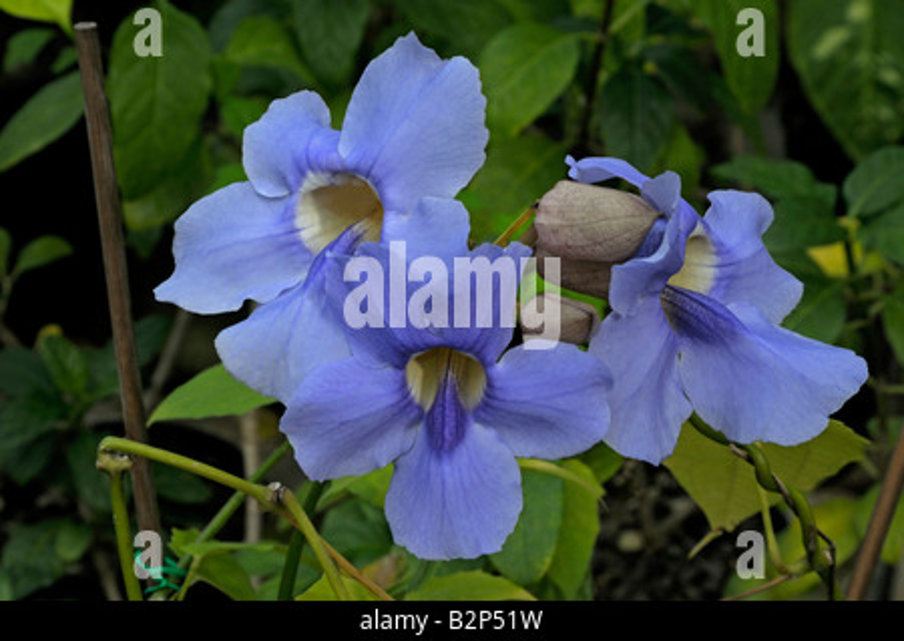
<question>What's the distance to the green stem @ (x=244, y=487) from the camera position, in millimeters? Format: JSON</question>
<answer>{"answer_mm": 399}</answer>
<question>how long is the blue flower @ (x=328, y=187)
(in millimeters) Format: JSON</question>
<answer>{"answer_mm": 84}</answer>
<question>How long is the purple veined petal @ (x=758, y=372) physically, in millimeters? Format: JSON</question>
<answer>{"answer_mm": 41}</answer>
